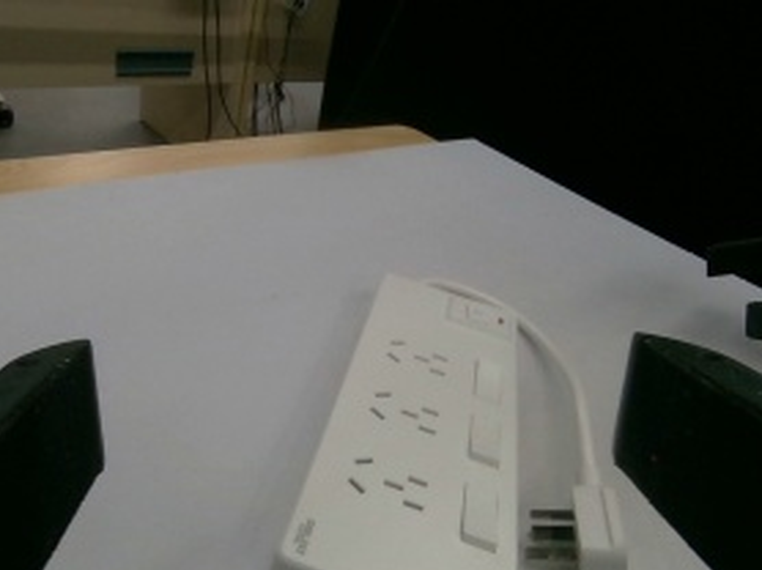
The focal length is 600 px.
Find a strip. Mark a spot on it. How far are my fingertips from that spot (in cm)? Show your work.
Where the fingertips would meet: at (347, 368), depth ~ 11.4 cm
Strip: at (420, 453), depth ~ 25.6 cm
Ahead = object depth - fingertip depth = 25.6 - 11.4 = 14.2 cm
Right of the fingertips ~ 4.4 cm
Down from the fingertips ~ 4.6 cm
Straight-line distance = sqrt(ahead**2 + right**2 + down**2) = sqrt(14.2**2 + 4.4**2 + 4.6**2) = 15.6 cm
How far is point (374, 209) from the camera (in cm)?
49.8
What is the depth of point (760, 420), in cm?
7.1
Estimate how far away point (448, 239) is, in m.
0.48
